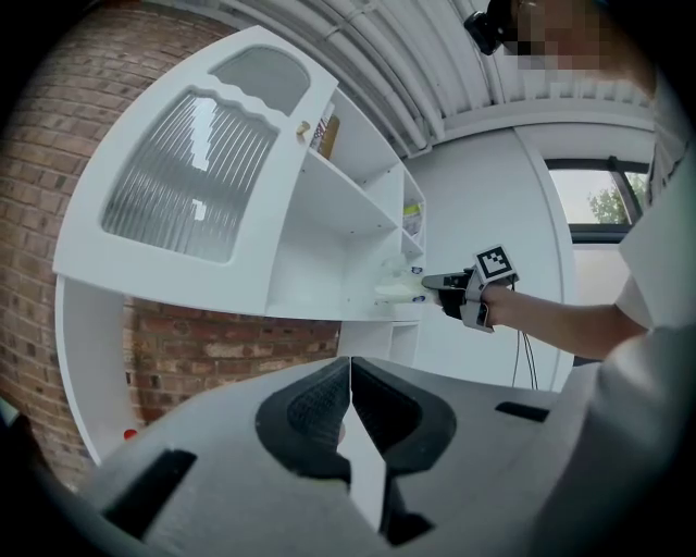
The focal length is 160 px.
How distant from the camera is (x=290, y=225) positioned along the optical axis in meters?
0.509

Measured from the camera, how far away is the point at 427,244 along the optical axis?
1092mm

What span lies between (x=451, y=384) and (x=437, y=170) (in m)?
1.614

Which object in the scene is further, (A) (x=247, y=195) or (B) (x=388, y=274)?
(B) (x=388, y=274)

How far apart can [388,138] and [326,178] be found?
4.471 ft

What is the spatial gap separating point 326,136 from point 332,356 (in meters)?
0.844

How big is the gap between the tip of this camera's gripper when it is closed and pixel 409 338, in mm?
709

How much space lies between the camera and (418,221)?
2.485 feet

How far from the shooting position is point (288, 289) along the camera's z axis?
50.6 cm

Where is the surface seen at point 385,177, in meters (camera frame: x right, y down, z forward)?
(0.165, -0.434, 0.637)

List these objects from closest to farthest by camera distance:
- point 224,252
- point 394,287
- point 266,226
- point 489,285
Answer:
point 224,252, point 266,226, point 489,285, point 394,287

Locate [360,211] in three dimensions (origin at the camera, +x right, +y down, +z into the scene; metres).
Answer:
(0.040, -0.206, 0.487)

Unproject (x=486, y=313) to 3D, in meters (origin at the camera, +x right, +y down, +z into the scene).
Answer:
(0.257, 0.067, 0.247)

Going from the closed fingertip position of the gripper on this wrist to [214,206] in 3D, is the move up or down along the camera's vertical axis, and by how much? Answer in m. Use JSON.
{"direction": "up", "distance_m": 0.145}

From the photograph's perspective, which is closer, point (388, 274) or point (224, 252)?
point (224, 252)

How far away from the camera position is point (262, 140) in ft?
0.649

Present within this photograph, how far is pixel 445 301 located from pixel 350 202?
36.1 cm

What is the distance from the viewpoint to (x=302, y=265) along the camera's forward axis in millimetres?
545

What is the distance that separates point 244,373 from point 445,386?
0.616 meters

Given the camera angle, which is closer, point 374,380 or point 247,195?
point 374,380

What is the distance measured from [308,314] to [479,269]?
32.5 centimetres

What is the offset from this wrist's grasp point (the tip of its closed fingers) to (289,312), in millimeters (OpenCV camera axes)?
(-106, 6, 157)

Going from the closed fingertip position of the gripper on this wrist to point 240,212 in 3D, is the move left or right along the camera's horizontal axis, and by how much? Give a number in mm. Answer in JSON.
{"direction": "left", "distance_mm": 151}

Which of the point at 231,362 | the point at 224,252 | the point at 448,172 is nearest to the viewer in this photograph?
the point at 224,252

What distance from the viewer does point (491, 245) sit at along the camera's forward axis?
80.4cm

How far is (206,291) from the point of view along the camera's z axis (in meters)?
0.159

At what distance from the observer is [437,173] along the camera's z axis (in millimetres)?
1136
